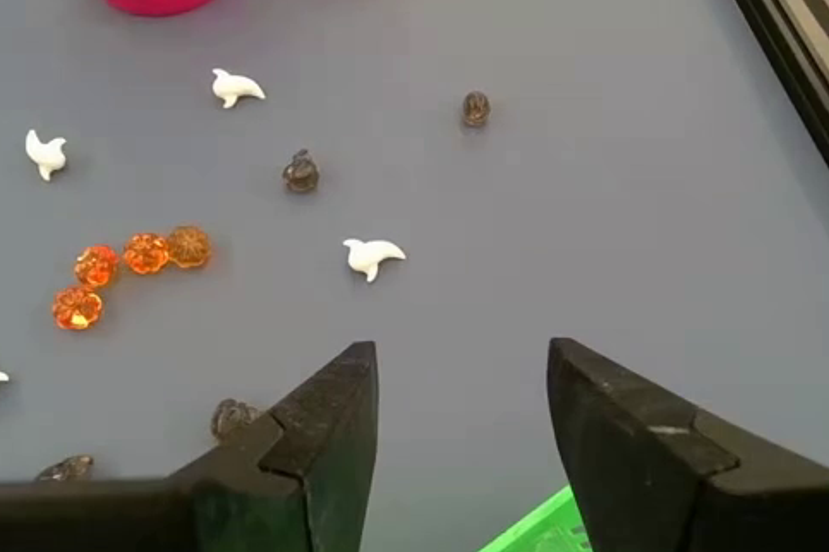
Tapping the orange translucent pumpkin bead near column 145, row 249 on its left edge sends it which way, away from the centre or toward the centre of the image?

toward the centre

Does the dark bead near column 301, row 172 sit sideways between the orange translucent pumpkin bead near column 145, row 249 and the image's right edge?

yes

